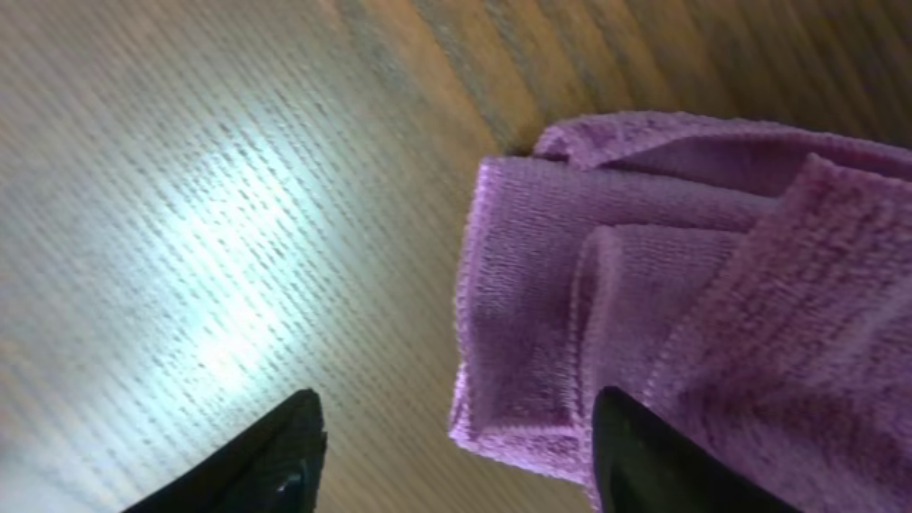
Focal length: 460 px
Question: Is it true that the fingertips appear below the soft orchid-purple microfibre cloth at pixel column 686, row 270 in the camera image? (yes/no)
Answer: Yes

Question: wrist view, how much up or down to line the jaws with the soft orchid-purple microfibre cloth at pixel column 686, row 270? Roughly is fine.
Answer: Up by 0.02 m

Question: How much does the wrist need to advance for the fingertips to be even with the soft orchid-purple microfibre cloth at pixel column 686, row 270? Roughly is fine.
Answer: 0.03 m

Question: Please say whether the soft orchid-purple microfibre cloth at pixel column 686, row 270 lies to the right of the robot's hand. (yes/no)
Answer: Yes

